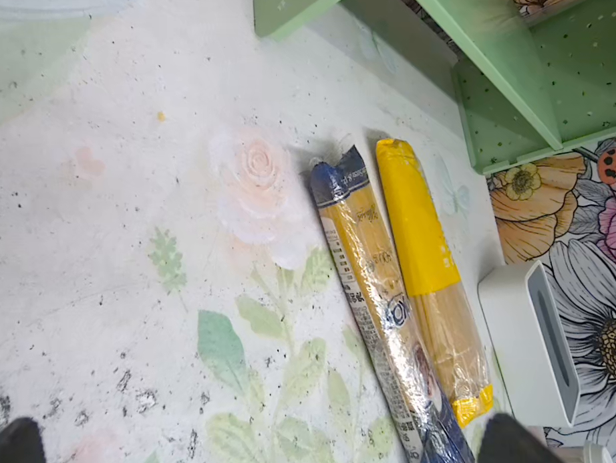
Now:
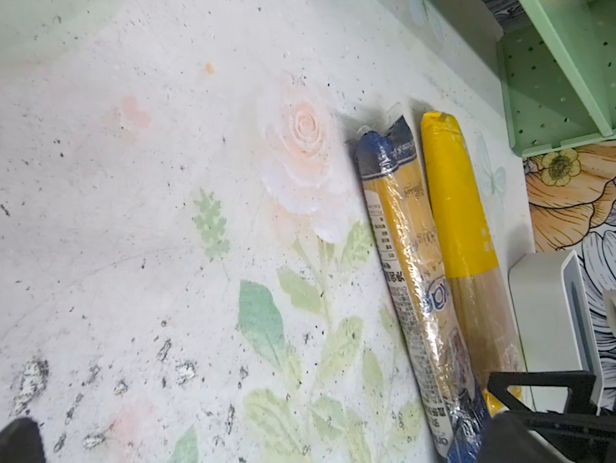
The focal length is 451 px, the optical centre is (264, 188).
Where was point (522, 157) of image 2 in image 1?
[484, 175]
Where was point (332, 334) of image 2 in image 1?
[294, 356]
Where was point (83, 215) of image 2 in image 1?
[41, 259]
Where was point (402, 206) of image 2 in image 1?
[356, 230]
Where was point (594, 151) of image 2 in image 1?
[551, 164]
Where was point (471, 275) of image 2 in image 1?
[433, 291]
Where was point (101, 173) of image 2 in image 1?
[57, 220]
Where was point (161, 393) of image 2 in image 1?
[122, 422]
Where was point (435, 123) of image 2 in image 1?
[388, 149]
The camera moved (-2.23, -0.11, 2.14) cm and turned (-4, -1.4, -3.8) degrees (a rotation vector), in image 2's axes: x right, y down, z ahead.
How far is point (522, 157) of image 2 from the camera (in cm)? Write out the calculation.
In image 1: (484, 175)
Lens distortion: small
With the camera's turn undone = (484, 175) rotated by (4, 1.4, 3.8) degrees = (500, 158)
Parallax in x = 500 - 522 = -22 px
Pixels from centre = 500 - 264 = 236 px
Depth = (focal length × move right - pixels from centre × move ahead) / parallax = (451 × (-2.23) - 236 × 2.14) / (-22) = (-1005.73 - 505.04) / (-22) = -1510.77 / (-22) = 68.7 cm
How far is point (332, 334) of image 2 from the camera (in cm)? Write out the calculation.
In image 1: (294, 356)
Lens distortion: small, but non-square pixels can throw off triangulation
Estimated depth ≈ 29.5 cm
